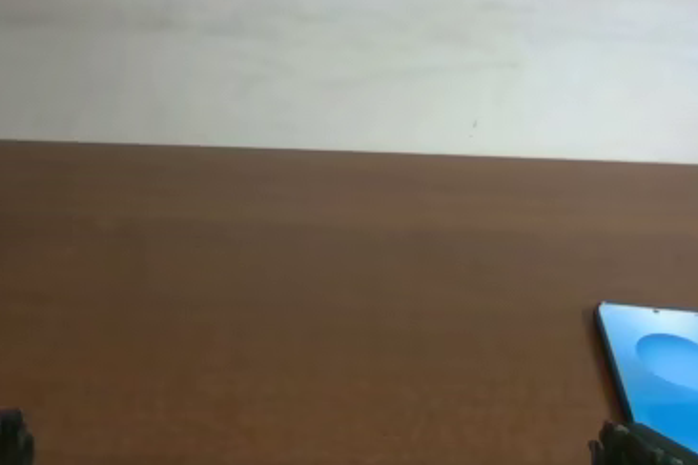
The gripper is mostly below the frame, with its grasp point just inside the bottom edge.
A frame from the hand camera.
TCP lateral offset to the phone at column 685, row 382: Right: 7.9 inches
the phone at column 685, row 382 offset from the jaw tips along pointing direction: 7.9 inches
